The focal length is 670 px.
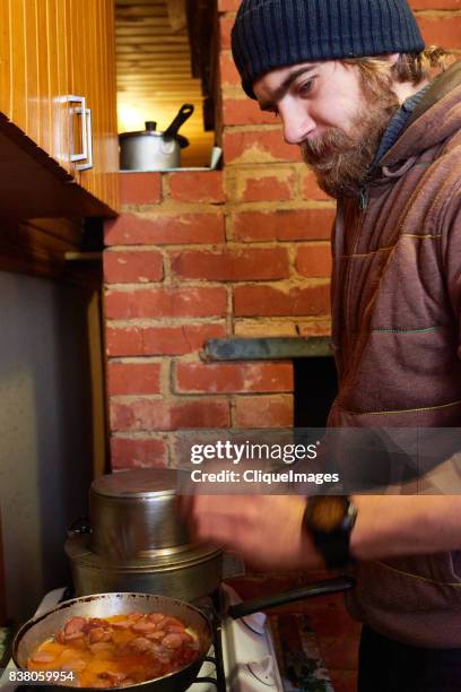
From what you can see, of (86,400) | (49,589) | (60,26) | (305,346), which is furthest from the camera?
(86,400)

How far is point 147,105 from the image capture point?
3240 millimetres

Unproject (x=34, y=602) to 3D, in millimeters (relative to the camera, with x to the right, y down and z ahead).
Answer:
(-471, 615, 1604)

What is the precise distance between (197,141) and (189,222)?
9.02ft

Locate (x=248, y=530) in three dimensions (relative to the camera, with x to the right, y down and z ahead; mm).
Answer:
(14, 148, 533)

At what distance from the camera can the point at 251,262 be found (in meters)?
1.27

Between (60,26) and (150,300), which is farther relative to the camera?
(150,300)

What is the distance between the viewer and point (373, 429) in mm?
750

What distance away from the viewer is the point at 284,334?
1274 mm

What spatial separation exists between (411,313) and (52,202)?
27.4 inches

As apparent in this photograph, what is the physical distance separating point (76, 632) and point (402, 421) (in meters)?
0.49

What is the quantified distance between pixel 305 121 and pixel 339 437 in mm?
399

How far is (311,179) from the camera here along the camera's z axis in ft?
4.17

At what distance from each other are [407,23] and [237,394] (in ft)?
2.26

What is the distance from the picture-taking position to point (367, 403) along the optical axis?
759mm

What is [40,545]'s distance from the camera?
167 centimetres

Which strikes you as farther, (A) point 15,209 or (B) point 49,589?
(B) point 49,589

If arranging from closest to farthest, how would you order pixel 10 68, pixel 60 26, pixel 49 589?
pixel 10 68 → pixel 60 26 → pixel 49 589

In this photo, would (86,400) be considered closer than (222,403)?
No

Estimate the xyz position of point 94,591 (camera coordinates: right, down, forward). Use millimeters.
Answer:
(-191, 345, 938)

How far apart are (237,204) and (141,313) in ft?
0.91

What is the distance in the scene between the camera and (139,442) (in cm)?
129

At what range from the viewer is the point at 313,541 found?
1.78 feet
